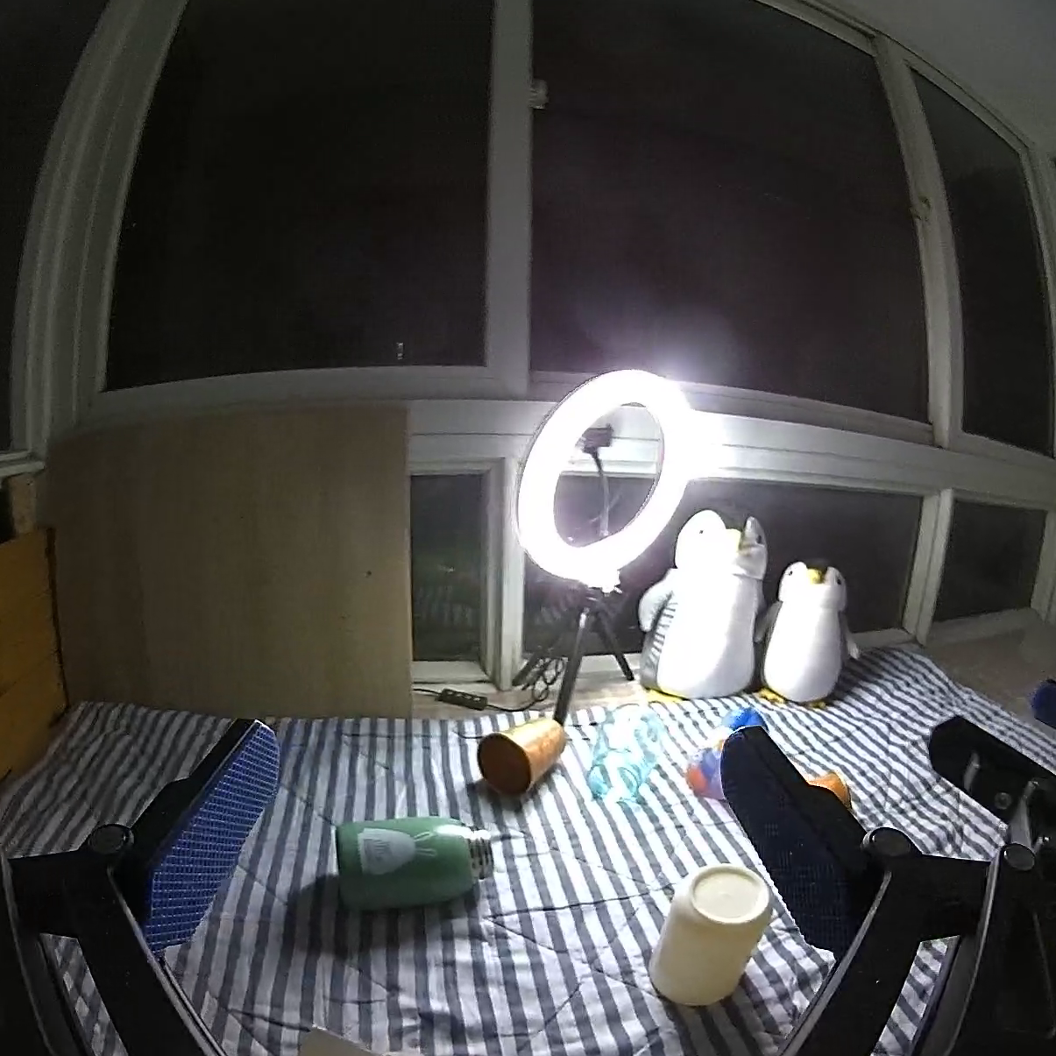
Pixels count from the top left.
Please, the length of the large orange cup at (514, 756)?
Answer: 3.9 in
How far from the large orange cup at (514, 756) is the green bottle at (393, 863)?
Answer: 8.2 in
